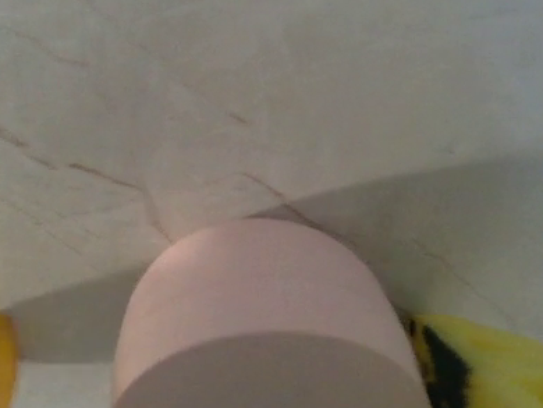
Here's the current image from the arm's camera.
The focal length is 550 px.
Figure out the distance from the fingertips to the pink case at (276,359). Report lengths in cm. Close to 3.4 centimetres.
